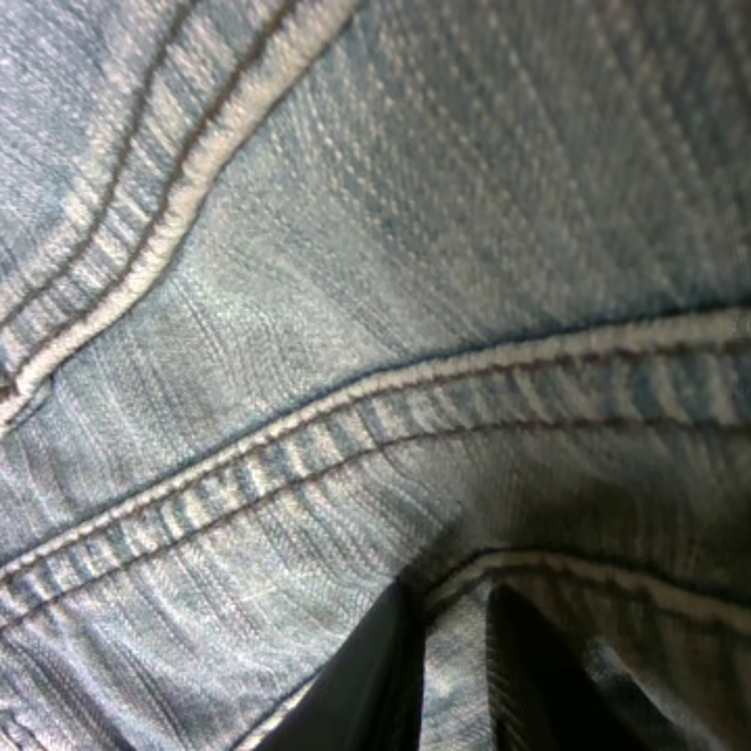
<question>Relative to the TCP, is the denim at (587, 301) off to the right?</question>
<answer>Yes</answer>
